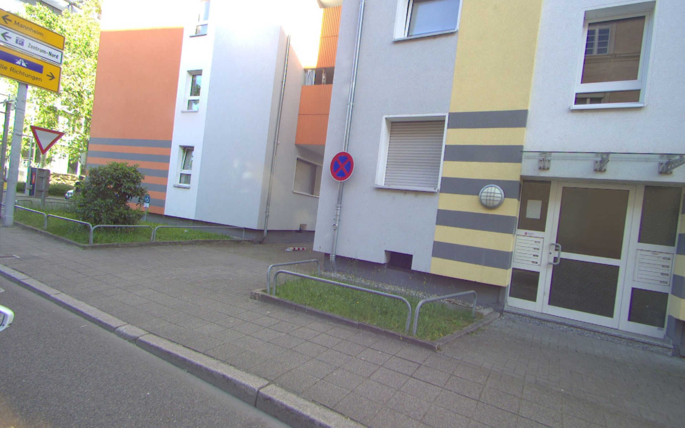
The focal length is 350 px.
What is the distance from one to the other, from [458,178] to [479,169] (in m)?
0.37

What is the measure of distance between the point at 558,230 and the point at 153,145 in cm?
1430

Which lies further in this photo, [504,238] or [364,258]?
[364,258]

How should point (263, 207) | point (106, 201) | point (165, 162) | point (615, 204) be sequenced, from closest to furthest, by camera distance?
point (615, 204) → point (106, 201) → point (263, 207) → point (165, 162)

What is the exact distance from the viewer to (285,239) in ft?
45.2

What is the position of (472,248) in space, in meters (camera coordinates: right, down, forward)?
(2.18, 0.41, 6.00)

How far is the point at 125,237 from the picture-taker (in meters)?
8.92

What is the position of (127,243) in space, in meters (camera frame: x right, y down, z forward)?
(-5.29, 0.48, 8.61)

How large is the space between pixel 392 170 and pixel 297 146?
7125 mm

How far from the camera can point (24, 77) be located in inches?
368

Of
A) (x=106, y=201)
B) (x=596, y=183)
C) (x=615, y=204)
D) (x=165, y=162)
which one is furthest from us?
(x=165, y=162)

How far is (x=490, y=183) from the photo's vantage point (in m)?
5.86

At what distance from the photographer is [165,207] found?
13753 millimetres

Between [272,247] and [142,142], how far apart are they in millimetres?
7462

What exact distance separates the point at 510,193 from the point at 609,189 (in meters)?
1.43

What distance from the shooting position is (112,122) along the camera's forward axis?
15341 millimetres

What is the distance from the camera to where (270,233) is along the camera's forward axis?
42.1 feet

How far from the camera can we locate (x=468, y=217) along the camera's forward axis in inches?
237

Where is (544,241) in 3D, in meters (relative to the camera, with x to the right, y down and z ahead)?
(3.33, 0.29, 5.84)

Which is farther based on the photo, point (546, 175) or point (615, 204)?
point (615, 204)

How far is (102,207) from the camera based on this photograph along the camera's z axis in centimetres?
901

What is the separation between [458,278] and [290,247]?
776 centimetres

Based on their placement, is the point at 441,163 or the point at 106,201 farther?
the point at 106,201
